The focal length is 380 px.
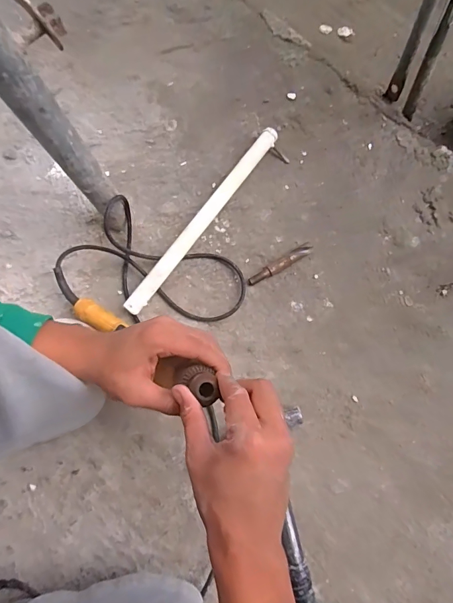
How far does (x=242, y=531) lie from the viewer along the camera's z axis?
29.1 centimetres

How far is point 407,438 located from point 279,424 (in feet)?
1.157

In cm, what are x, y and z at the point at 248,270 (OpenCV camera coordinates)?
(3.6, -5.1, 62.1)

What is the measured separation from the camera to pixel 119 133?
679 millimetres

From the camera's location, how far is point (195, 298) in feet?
2.013

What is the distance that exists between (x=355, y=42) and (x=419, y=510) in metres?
0.876

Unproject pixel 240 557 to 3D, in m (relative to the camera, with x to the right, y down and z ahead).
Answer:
(0.010, 0.191, 0.283)

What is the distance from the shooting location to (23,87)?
34.2cm

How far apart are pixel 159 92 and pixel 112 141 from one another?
0.425ft

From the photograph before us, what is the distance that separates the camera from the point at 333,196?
0.654 metres

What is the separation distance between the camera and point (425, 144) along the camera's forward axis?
0.674 m

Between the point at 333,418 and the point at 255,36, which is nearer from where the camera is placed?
the point at 333,418

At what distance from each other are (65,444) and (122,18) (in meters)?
0.776

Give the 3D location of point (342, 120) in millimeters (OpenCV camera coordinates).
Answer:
(206, -323, 680)

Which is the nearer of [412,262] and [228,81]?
[412,262]

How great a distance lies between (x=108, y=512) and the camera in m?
0.546

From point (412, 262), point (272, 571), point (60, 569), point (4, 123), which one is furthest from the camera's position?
point (4, 123)

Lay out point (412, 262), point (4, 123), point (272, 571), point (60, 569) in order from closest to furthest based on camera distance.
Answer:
point (272, 571)
point (60, 569)
point (412, 262)
point (4, 123)

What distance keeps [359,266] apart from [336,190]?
141 mm

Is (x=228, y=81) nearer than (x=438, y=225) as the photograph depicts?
No

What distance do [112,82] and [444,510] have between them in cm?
88.6

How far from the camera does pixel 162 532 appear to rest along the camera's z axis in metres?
0.537

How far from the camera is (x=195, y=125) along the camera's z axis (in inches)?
26.90
